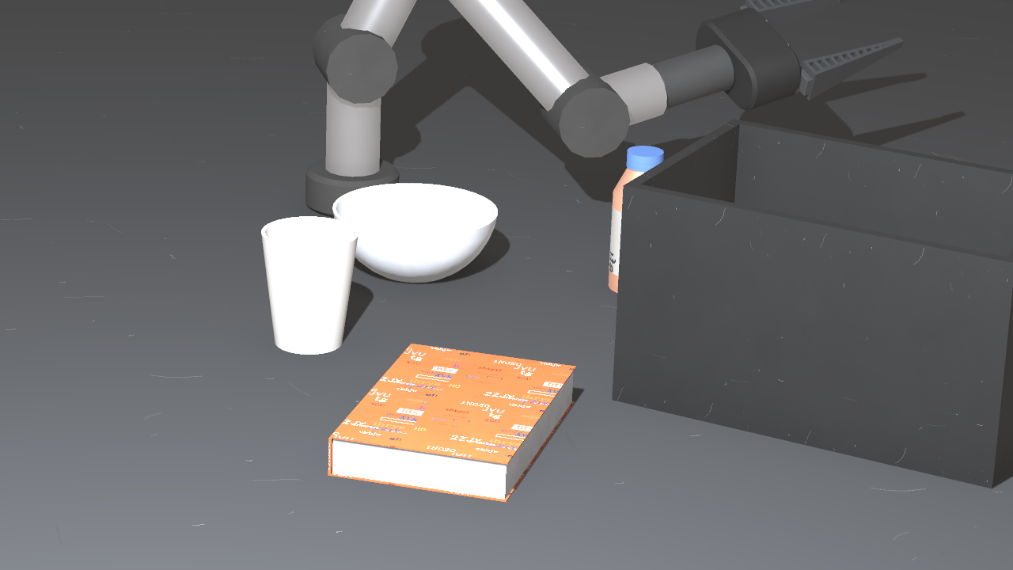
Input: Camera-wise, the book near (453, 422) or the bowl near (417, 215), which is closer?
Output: the book
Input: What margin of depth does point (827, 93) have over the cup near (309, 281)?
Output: 0.75 metres
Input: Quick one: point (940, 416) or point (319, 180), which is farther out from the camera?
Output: point (319, 180)
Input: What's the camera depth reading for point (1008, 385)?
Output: 2.06 metres
